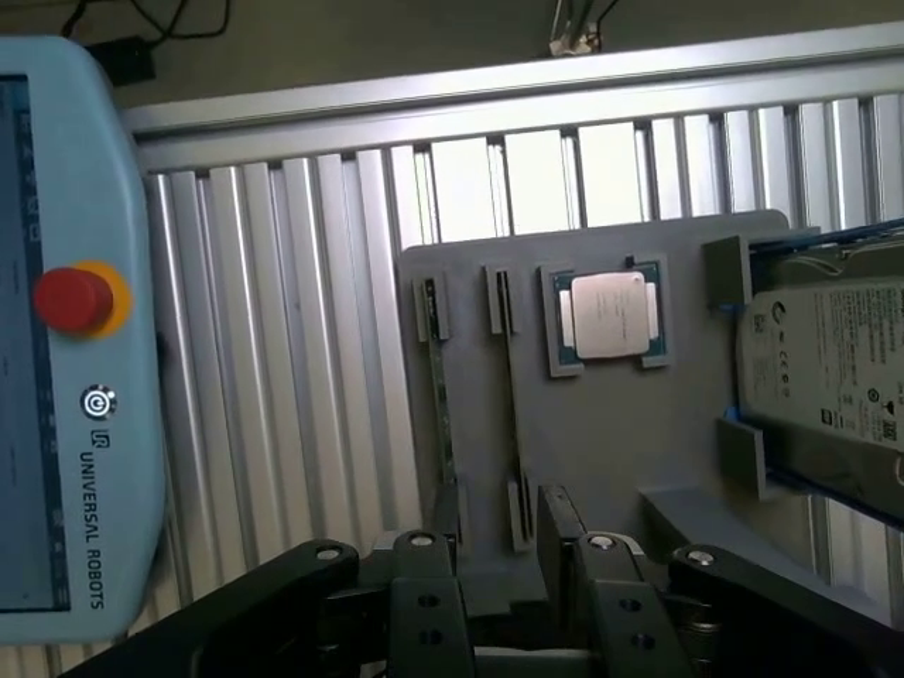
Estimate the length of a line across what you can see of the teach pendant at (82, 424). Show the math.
Actual size ~ 29.0 cm
Edges: (82, 48), (82, 641)
Apparent size = 641 - 48 = 593 px
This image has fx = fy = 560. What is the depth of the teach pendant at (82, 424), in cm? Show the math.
Depth = focal length * actual size / apparent size = 560 * 29.0 / 593 = 27.4 cm
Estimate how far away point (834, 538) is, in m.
0.308
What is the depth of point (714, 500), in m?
0.279
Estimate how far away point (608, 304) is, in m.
0.280
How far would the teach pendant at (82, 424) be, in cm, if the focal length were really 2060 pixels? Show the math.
Depth = focal length * actual size / apparent size = 2060 * 29.0 / 593 = 100.7 cm
